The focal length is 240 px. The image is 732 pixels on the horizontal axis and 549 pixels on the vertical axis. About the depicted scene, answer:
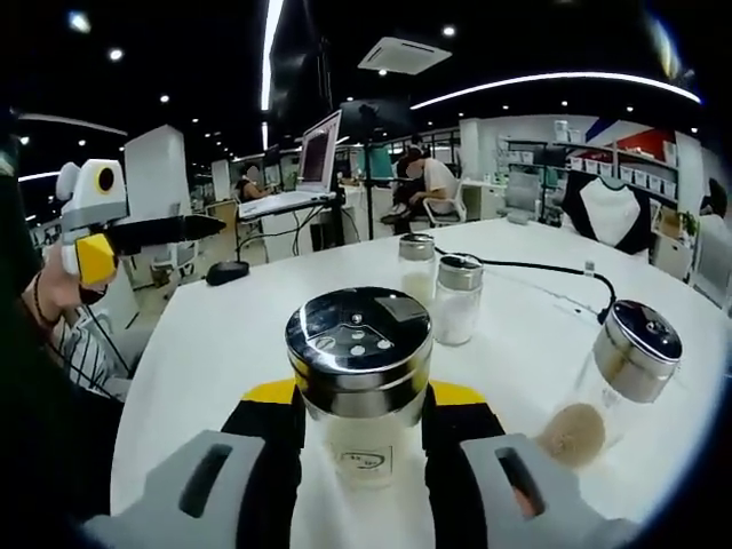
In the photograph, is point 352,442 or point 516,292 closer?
point 352,442

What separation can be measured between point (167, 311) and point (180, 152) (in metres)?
4.595

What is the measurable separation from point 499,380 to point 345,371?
18.3 cm

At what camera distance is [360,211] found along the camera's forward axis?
1.954m

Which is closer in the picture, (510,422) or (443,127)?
(510,422)

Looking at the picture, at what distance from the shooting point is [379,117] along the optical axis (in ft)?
5.215

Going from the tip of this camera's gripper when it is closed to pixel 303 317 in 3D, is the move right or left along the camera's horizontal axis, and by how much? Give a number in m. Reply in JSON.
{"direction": "left", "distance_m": 0.034}

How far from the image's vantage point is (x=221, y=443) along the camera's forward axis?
4.8 centimetres

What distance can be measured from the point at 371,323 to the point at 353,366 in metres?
0.020

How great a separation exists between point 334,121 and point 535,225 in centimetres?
76.4

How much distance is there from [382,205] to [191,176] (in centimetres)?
453.4

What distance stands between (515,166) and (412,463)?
19.549 ft

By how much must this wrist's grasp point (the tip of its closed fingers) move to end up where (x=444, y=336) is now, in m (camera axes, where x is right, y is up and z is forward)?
(0.071, -0.008, 0.104)

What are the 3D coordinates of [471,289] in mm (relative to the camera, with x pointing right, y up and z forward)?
(98, -14, 203)

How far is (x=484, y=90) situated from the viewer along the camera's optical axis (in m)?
3.466

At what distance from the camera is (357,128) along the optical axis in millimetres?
1614

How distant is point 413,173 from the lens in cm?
208.0

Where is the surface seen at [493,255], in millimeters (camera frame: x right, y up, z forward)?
(275, 40, 458)

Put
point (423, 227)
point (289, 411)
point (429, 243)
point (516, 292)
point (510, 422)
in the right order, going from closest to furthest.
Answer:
point (289, 411), point (510, 422), point (429, 243), point (516, 292), point (423, 227)

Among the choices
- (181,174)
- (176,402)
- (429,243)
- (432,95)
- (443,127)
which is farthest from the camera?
(443,127)

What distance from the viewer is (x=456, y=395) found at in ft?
0.273

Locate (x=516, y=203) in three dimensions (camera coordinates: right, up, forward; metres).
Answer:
(1.917, 0.897, 2.500)

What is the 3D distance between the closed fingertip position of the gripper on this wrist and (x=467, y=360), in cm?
12.4

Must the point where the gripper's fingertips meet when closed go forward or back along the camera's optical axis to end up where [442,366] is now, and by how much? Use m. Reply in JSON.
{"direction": "forward", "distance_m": 0.080}

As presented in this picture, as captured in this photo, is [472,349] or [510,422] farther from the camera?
[472,349]

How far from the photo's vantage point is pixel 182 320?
298 mm

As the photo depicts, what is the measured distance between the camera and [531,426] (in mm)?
126
